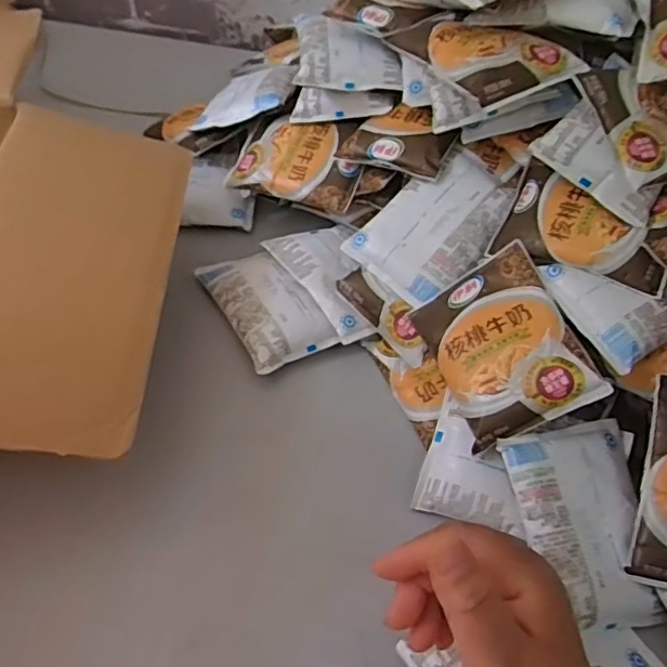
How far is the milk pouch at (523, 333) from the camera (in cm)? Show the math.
Edges: (461, 278), (552, 420)
Physical span ~ 11.8 cm
Apparent span = sqrt((552 - 461)**2 + (420 - 278)**2) = 169 px
Focal length ~ 640 px
Distance from the camera = focal length * physical span / apparent span = 640 * 11.8 / 169 = 44.7 cm
